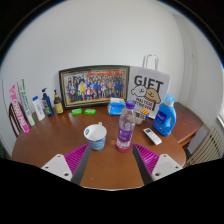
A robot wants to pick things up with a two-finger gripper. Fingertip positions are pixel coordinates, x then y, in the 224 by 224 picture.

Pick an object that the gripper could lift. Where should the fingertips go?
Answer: [[120, 111], [138, 110]]

